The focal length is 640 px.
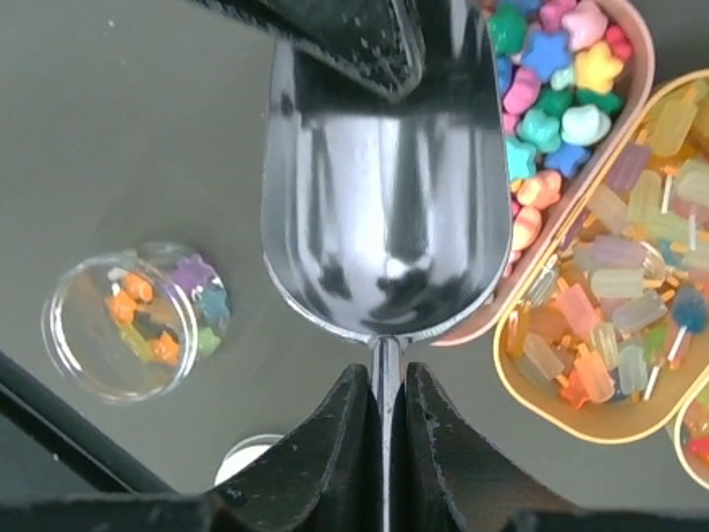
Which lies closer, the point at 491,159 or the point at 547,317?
the point at 491,159

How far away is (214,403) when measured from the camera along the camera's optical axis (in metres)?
0.417

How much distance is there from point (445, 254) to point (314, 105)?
0.053 m

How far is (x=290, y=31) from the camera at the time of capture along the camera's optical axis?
6.38 inches

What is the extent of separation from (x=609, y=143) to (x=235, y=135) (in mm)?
204

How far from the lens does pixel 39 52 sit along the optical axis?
387 mm

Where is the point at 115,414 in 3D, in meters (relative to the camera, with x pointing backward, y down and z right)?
(-0.436, 0.101, -0.160)

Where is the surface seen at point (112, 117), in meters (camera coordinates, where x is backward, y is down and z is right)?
(-0.386, -0.087, -0.141)

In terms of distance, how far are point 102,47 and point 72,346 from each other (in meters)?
0.173

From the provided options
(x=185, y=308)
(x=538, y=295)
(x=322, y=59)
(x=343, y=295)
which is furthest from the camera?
(x=185, y=308)

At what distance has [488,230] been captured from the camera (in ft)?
0.500

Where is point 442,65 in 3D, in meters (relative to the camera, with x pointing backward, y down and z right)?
(-0.169, -0.053, 0.024)

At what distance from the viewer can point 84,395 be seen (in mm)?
437

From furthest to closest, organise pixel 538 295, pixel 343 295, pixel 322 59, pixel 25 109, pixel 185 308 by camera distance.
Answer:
pixel 25 109
pixel 185 308
pixel 538 295
pixel 322 59
pixel 343 295

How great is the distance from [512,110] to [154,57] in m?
0.204

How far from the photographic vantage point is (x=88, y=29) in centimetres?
37.7

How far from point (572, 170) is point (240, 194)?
0.188m

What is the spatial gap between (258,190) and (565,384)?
0.208m

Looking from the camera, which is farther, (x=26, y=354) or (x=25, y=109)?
(x=26, y=354)

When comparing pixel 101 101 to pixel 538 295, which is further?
pixel 101 101

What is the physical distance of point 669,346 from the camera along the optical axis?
1.066 ft

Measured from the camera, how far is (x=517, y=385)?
331mm

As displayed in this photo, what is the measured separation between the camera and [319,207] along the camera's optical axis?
15.7cm
